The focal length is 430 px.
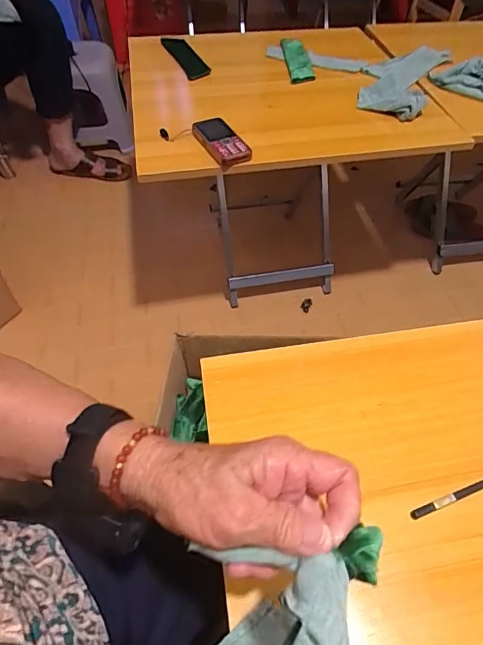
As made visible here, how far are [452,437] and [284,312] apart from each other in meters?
0.844

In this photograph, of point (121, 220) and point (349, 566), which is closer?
point (349, 566)

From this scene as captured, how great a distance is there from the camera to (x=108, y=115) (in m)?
1.592

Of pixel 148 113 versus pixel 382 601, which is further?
pixel 148 113

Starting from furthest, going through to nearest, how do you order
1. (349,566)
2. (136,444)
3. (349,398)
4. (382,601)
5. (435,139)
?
(435,139) → (349,398) → (382,601) → (136,444) → (349,566)

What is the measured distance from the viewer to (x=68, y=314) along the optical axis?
180.4 cm

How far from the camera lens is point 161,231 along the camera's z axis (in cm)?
163.7

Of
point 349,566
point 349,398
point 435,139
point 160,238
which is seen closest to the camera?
point 349,566

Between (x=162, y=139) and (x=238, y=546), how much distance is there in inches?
27.28

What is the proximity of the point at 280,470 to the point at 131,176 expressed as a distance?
1.521 metres

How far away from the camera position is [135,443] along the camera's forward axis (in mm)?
277

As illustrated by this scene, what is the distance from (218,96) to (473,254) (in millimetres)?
912

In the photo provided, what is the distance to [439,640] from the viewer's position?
0.314 m

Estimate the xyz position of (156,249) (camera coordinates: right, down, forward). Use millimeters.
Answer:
(-326, -283, 1672)

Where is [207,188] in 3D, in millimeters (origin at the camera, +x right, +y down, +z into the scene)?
(-120, -476, 1515)

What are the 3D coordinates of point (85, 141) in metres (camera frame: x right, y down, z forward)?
(-0.635, -0.741, 1.776)

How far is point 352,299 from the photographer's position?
1.250 meters

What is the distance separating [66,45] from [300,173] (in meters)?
0.837

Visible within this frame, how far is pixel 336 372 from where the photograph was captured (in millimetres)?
447

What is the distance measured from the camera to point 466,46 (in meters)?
1.128

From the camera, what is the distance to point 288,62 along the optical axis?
3.101 feet

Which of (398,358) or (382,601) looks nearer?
(382,601)

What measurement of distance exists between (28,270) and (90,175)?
49.9cm
